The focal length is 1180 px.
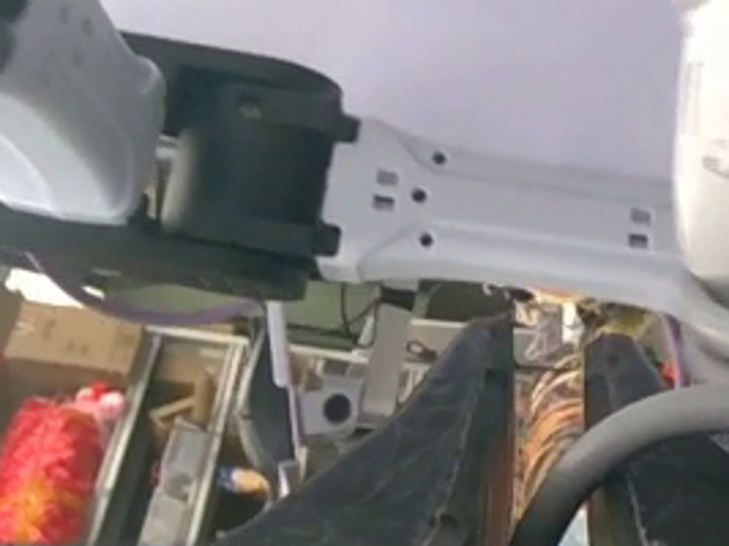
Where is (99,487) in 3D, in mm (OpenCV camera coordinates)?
(-836, 695, 4099)

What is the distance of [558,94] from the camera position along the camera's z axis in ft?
2.747

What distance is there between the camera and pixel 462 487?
94 millimetres

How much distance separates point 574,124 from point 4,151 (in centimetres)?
52.9

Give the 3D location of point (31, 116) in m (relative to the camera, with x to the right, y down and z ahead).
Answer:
(-0.096, -0.047, 0.369)

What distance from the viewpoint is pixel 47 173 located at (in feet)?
1.398

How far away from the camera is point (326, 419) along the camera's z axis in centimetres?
98.0

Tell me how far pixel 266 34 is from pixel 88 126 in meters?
0.447

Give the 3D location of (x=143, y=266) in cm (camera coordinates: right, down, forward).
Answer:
(-8.4, -0.3, 48.7)

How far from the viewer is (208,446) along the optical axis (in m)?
4.265

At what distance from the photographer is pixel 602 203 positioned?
494 mm

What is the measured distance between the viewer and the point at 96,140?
41.1cm

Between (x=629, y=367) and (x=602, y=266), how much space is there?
1.208 ft

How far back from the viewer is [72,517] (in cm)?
401.8

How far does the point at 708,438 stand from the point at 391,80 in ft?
2.497

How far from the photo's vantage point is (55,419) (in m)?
4.203
